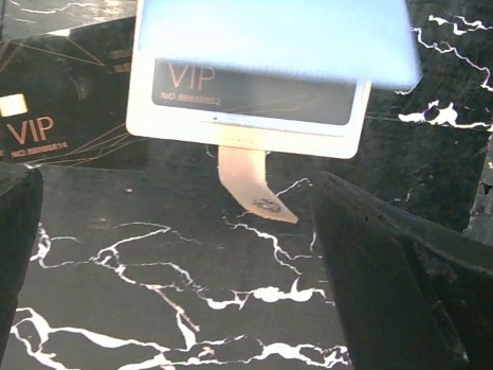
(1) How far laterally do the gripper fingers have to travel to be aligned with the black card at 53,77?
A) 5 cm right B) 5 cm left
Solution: B)
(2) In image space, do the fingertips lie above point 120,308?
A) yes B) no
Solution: A)
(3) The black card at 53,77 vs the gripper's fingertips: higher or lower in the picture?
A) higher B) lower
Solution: A)
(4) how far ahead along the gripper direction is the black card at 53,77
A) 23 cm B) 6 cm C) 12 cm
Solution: B)
